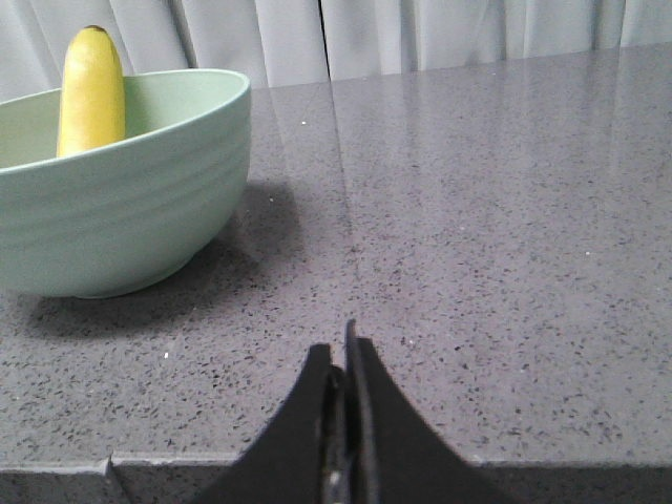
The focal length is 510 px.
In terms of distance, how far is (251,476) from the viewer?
0.07 metres

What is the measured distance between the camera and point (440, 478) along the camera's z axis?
6.6 centimetres

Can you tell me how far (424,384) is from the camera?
20.5 cm

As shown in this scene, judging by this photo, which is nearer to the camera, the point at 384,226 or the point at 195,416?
the point at 195,416

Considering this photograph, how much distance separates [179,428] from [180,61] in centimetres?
66.0

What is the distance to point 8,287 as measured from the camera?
0.25 metres

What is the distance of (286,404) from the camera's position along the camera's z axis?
0.285 feet

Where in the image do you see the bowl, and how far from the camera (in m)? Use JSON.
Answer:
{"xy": [126, 204], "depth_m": 0.231}

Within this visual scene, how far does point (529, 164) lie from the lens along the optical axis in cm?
38.0

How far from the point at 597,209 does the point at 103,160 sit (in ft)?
0.88

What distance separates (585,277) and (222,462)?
18.5 cm

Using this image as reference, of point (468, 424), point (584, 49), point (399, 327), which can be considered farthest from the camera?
point (584, 49)

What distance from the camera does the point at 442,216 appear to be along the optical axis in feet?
1.07

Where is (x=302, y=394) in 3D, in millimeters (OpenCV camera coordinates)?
(-6, 27, 90)

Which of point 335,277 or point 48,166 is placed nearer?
point 48,166

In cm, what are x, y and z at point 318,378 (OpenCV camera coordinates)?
(-0.4, 2.5, 9.5)

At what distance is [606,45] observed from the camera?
66.7 centimetres

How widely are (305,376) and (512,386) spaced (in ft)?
0.42
